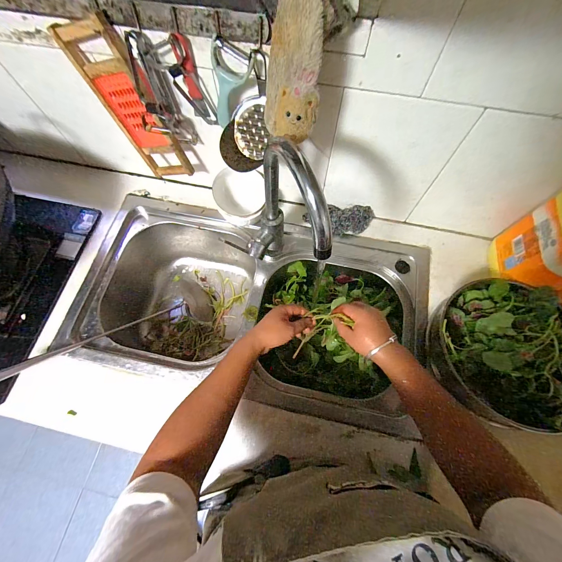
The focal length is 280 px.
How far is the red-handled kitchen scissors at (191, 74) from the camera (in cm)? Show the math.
Edge pixels: (173, 32), (208, 124)
Actual span across the line of sight: about 15.2 cm
Apparent span = sqrt((208 - 173)^2 + (124 - 32)^2) = 98 px
Distance = focal length * actual span / apparent span = 280 * 15.2 / 98 = 43.4 cm
